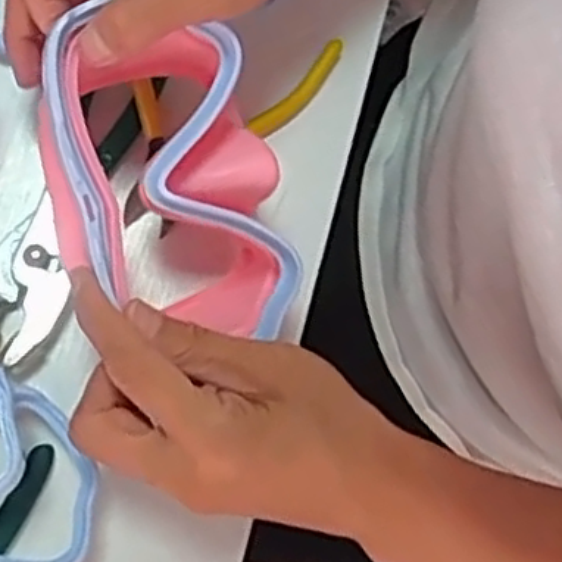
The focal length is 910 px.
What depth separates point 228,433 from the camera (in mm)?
319

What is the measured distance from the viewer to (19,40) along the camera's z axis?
0.36 meters

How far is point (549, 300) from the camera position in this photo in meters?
0.34

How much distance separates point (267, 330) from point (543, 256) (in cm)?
10.3

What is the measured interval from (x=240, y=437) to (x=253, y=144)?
116 mm

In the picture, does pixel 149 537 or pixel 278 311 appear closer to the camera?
pixel 278 311

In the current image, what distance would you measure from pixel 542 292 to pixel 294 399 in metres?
0.10

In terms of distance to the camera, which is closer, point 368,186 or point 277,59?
point 277,59

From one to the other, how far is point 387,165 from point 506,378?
5.71 inches

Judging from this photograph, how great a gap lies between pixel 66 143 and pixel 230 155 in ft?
0.23

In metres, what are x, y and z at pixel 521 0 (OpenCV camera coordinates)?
(0.080, -0.094, 0.309)

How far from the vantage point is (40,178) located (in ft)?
1.35

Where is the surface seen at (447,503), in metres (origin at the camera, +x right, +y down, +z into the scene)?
(0.056, 0.075, 0.337)

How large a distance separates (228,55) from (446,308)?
17.6cm

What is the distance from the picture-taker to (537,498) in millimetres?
365

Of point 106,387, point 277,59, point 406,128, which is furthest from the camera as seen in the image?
point 406,128

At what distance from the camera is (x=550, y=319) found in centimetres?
34.3

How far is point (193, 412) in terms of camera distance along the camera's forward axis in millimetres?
321

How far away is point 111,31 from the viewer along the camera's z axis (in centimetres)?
31.6

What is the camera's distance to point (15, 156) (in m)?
0.41

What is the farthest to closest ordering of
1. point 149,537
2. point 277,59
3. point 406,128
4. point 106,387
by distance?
point 406,128 → point 277,59 → point 149,537 → point 106,387

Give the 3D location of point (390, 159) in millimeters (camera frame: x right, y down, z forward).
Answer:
(60, -68, 513)
